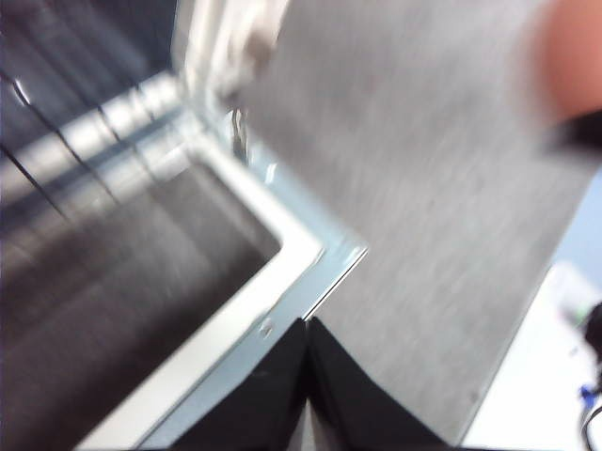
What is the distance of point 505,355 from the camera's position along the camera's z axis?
14.50 inches

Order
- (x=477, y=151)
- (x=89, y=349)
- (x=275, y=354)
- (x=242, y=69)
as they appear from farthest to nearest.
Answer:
(x=477, y=151)
(x=242, y=69)
(x=89, y=349)
(x=275, y=354)

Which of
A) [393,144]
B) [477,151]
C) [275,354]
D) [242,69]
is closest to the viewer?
[275,354]

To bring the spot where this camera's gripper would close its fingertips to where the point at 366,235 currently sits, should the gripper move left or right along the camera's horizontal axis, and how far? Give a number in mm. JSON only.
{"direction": "right", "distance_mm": 48}

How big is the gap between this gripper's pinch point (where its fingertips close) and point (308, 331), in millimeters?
15

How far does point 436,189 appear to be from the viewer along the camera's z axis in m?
0.409

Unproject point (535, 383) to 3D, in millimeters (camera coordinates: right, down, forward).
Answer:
(194, 135, 367)

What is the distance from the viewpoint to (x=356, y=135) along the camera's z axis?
1.297 feet

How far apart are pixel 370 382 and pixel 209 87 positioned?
28.0 centimetres

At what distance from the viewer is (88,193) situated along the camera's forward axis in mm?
288

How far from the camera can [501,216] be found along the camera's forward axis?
0.428 meters

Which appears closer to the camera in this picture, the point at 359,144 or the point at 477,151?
the point at 359,144

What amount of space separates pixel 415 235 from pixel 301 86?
0.169m

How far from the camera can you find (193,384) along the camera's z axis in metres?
0.236

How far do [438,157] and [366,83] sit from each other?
103 millimetres

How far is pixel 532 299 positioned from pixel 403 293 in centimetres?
14.2

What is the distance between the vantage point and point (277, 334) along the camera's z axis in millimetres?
276

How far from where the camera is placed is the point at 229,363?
0.813 feet

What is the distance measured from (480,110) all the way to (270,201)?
282mm

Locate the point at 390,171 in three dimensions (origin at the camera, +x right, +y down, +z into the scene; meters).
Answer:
(0.077, -0.051, 0.396)

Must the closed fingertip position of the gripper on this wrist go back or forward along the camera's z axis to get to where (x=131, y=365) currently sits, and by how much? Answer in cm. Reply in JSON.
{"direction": "forward", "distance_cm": 13.9}

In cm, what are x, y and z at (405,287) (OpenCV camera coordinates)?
(8.2, 5.1, 35.7)

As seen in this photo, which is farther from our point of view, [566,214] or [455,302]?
[566,214]

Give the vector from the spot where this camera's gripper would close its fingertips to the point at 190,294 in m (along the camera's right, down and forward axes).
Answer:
(-0.081, 0.017, 0.167)

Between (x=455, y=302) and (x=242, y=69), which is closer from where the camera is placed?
(x=242, y=69)

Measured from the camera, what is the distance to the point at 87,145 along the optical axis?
0.846 ft

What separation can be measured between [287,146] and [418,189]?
13.1 centimetres
